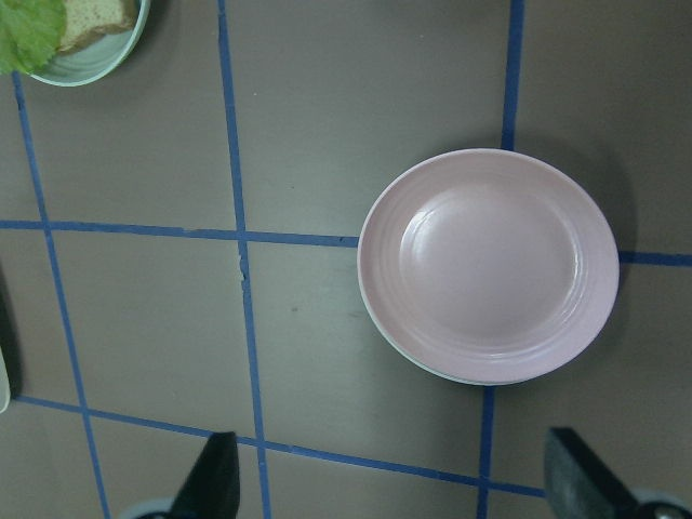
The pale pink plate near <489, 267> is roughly 20.1 centimeters across.
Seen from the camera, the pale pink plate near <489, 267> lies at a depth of 42.3 centimeters.
